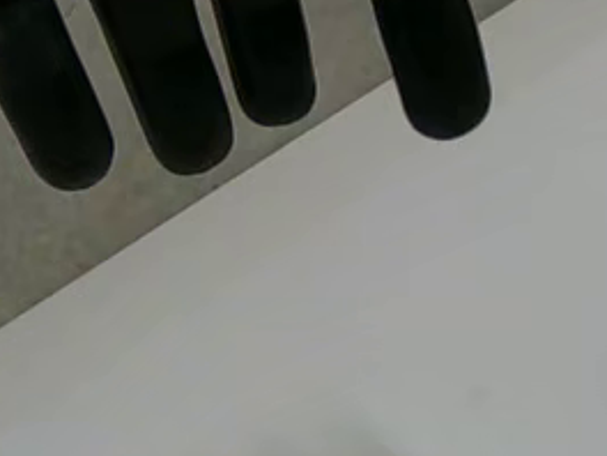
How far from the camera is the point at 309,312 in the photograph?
0.417m

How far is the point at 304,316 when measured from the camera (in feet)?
1.363

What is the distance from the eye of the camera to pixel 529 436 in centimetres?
26.9

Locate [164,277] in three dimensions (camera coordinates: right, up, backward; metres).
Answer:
(-0.083, -0.030, -0.552)

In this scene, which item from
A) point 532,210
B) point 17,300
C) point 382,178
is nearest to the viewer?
point 532,210

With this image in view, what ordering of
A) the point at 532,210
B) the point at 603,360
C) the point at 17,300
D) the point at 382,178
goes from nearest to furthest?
the point at 603,360 < the point at 532,210 < the point at 382,178 < the point at 17,300

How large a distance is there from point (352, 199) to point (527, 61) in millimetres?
157

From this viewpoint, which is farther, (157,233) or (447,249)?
(157,233)

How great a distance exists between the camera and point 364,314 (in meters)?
0.390

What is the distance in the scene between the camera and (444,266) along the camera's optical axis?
0.392 m

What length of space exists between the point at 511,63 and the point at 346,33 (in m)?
0.138

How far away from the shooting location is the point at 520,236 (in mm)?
383

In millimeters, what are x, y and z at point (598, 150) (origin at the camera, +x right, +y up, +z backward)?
(139, 36, -417)

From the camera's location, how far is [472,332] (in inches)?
13.20

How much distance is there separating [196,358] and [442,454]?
181mm

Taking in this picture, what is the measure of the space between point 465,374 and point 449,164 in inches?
7.63

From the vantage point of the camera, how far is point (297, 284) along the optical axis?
44.9cm

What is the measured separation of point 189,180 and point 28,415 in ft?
0.733

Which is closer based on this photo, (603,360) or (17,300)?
(603,360)

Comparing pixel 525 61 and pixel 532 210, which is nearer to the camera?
pixel 532 210

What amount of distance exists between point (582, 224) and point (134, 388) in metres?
0.224

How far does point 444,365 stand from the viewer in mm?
327

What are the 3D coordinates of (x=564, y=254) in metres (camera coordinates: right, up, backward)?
(0.104, -0.011, -0.353)
